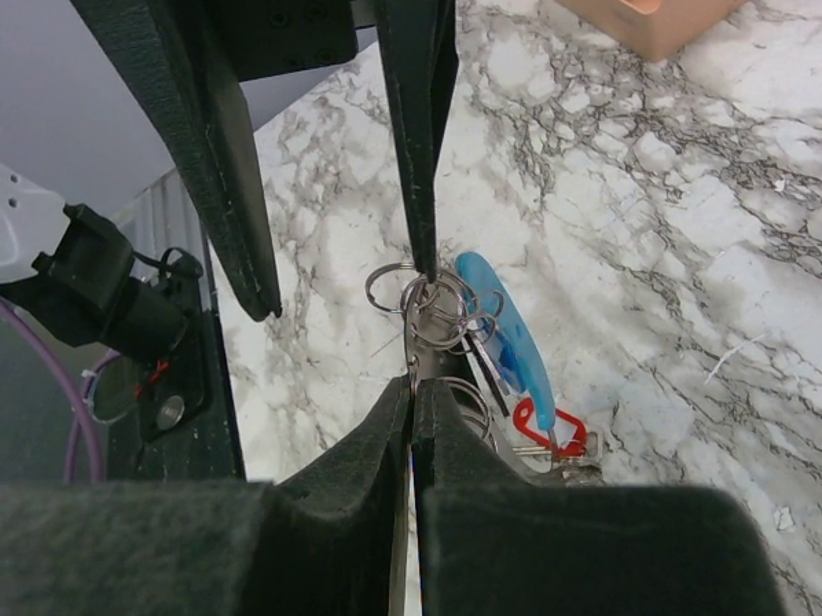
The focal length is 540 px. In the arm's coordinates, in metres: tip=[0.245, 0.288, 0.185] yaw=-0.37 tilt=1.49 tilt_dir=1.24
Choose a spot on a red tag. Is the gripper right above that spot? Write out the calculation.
Red tag: pixel (572, 451)
Where the gripper would land: (564, 524)
Offset right in the picture: about 0.010 m
Offset up in the picture: about 0.036 m
Picture right, in the arm's axes = (cos(yaw), sin(yaw)) = (cos(-0.37), sin(-0.37)) = (0.932, -0.362)
Picture up, in the arm's axes = (-sin(yaw), cos(yaw)) = (0.362, 0.932)
Move = offset right * picture right + offset up * picture up = 0.010 * (0.932, -0.362) + 0.036 * (0.362, 0.932) = (0.022, 0.030) m
Target = tip + move = (0.245, 0.288) + (0.022, 0.030) = (0.267, 0.318) m
Length of the move = sqrt(0.022^2 + 0.030^2) = 0.037 m
Lined up (within 0.02 m)? 0.037 >= 0.02, so no
